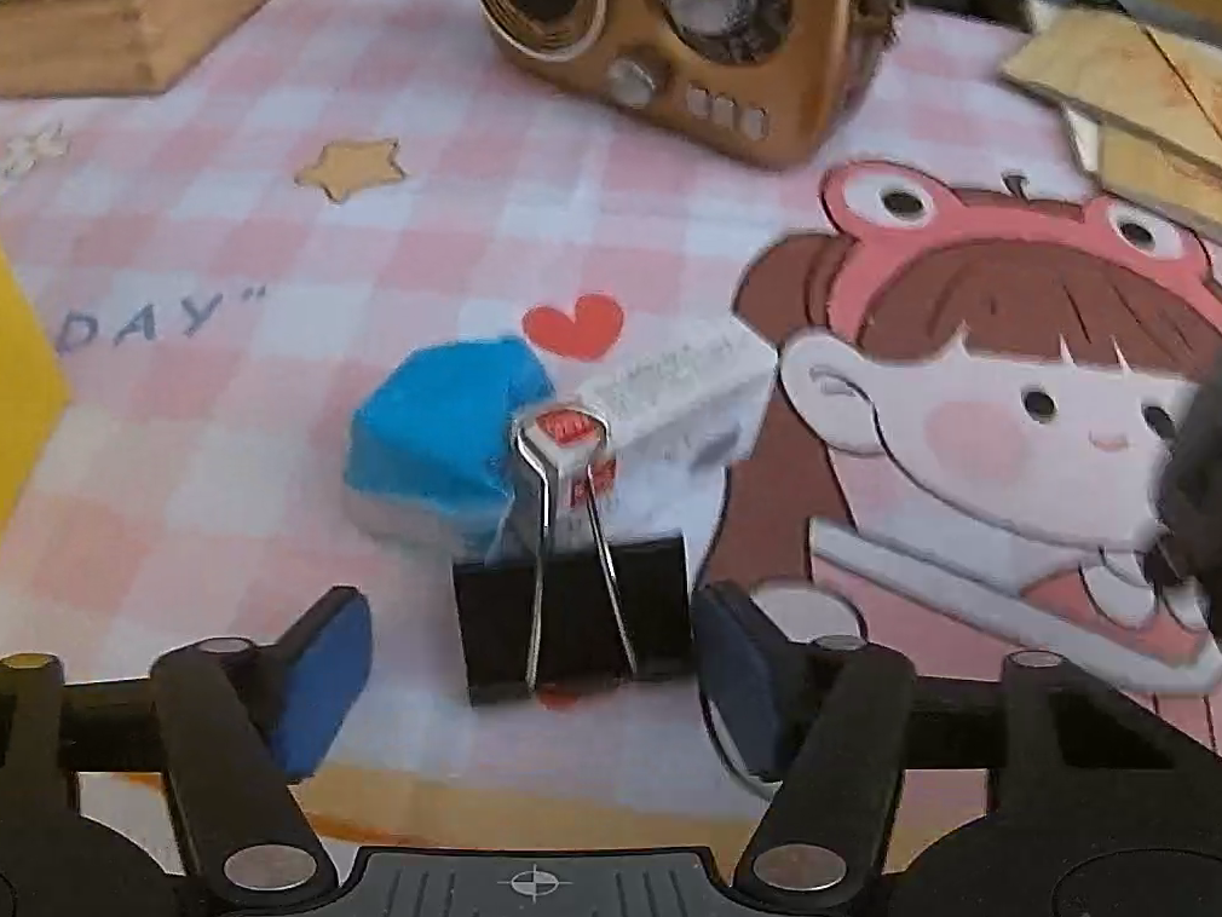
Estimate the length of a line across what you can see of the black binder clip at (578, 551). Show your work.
Physical size ≈ 4.0 cm
Edges: (454, 569), (680, 537)
Size in the image = √((680 − 454)² + (569 − 537)²) = 228 px
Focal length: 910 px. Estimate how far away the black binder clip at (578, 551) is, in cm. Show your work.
Depth = focal length × physical size / size in the image = 910 × 4.0 / 228 = 16.0 cm
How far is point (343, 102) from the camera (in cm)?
30.5
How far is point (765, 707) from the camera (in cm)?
9.9
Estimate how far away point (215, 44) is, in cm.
34.6
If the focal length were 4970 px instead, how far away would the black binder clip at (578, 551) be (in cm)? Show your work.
Depth = focal length × physical size / size in the image = 4970 × 4.0 / 228 = 87.2 cm
